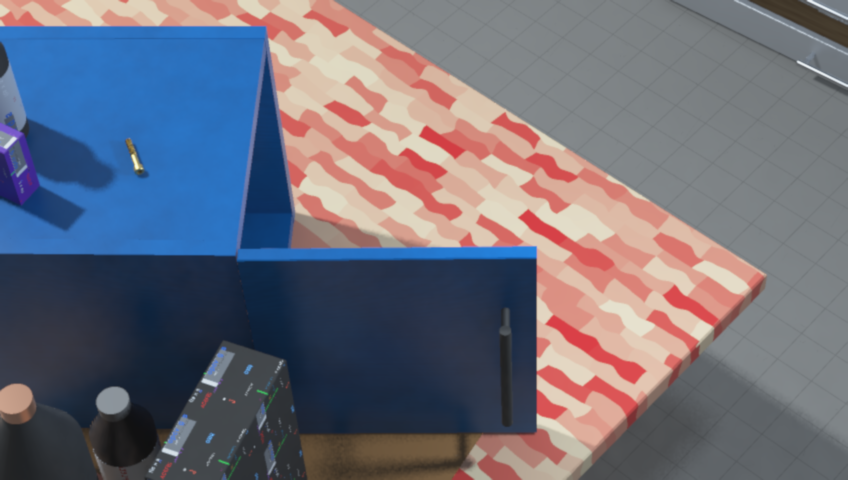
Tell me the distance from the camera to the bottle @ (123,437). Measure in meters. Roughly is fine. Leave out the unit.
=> 1.8
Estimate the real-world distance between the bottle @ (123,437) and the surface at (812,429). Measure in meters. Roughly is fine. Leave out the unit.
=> 1.2
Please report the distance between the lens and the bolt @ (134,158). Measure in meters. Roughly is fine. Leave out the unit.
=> 1.8
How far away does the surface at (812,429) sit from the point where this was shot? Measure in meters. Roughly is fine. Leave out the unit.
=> 2.6
